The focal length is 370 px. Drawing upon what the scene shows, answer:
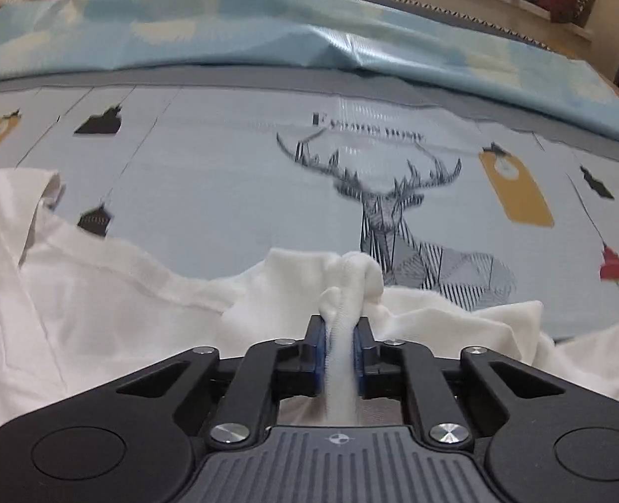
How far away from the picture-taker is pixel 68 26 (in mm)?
514

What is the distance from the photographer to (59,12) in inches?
20.42

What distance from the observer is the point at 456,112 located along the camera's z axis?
1.478 ft

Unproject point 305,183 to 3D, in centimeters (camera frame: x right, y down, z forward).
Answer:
(-0.4, -5.8, 31.4)

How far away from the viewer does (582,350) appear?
0.720ft

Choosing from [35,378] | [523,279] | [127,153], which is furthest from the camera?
[127,153]

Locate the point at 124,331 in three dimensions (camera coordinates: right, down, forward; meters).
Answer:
(-0.112, 0.048, 0.203)

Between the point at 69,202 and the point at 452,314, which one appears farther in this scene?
the point at 69,202

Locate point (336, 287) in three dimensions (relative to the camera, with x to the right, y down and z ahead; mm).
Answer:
(12, 16, 162)

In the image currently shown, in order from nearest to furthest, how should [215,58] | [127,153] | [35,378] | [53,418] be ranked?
[53,418] → [35,378] → [127,153] → [215,58]

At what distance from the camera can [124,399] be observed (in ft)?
0.214

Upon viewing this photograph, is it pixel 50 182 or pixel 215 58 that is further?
pixel 215 58

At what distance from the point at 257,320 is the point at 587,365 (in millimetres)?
237

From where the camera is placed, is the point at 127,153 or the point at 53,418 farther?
the point at 127,153

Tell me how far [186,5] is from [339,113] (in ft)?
1.363

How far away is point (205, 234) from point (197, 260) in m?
0.025

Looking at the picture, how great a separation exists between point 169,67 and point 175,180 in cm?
27.6

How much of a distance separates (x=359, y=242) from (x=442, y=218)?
84mm

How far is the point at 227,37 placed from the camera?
1.607 feet

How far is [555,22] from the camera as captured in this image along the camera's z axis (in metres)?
0.901

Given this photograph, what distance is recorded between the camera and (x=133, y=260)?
0.787 ft

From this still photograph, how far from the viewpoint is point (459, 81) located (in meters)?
0.499

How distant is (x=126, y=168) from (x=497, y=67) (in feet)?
2.183
